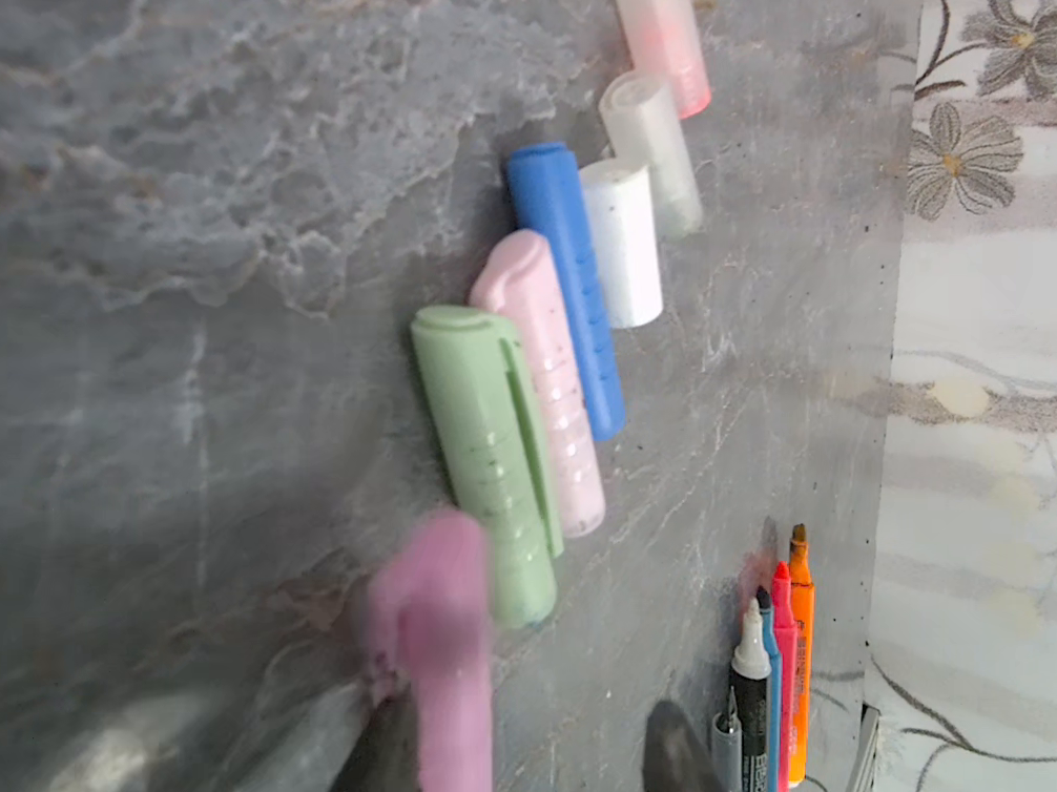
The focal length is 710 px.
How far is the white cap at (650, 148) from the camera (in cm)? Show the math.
Real size ≈ 3.7 cm
Endpoints: (625, 72), (680, 237)
Apparent size = sqrt((680 - 625)^2 + (237 - 72)^2) = 174 px
Distance from the camera = focal length * real size / apparent size = 710 * 3.7 / 174 = 15.1 cm
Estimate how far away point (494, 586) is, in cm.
12.2
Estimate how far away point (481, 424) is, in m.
0.109
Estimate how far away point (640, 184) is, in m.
0.141
